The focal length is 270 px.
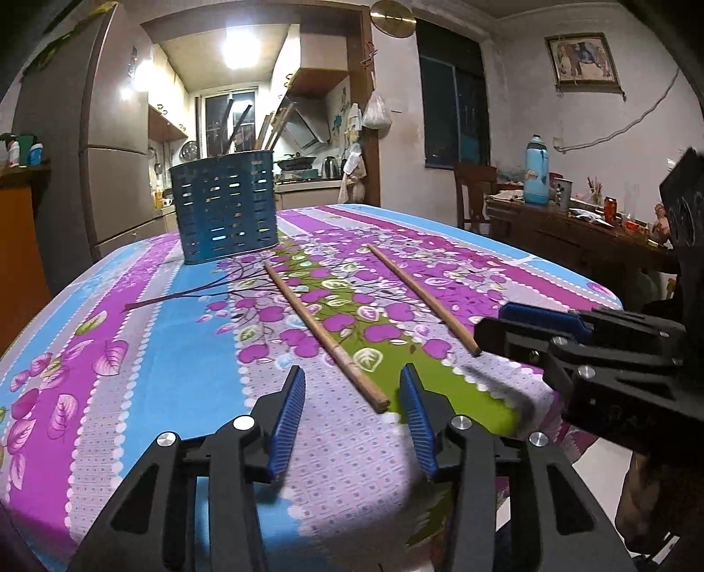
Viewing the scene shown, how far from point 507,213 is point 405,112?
102.6cm

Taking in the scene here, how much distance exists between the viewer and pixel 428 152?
1652mm

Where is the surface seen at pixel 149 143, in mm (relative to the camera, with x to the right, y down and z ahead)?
(-2195, -1707, 1968)

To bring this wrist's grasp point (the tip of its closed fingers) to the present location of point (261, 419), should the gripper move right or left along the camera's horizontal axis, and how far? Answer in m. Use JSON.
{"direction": "left", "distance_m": 0.030}

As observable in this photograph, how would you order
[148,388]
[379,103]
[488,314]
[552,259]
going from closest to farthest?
[148,388], [488,314], [552,259], [379,103]

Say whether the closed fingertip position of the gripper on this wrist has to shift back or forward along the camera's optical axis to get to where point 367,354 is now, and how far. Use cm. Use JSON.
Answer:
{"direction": "forward", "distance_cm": 2.3}

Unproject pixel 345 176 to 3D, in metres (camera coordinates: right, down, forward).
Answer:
(-0.037, -0.791, 1.608)

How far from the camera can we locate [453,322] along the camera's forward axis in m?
0.17

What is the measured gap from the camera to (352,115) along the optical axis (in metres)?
1.44

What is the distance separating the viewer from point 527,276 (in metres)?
0.25

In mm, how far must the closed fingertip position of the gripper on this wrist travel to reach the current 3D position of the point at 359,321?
60

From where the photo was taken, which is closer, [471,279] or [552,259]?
[471,279]

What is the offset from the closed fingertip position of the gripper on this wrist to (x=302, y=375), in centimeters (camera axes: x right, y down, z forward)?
(-2.2, 0.0, -0.9)

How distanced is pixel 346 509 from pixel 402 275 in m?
0.20

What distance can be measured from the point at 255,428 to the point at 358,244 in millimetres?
316

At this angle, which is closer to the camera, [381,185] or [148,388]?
[148,388]

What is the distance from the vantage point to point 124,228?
761 millimetres

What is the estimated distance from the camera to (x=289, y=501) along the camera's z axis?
2.96 inches

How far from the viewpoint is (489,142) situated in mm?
1877

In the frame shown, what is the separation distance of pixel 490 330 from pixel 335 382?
8.3 centimetres

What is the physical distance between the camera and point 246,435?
0.07 m

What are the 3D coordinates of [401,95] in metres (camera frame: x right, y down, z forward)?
(0.326, -1.323, 1.364)

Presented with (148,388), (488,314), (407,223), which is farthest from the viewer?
(407,223)

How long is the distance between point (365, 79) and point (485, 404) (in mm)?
1838

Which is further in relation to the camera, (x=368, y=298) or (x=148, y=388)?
(x=368, y=298)

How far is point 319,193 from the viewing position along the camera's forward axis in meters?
1.72

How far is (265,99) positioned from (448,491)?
4041mm
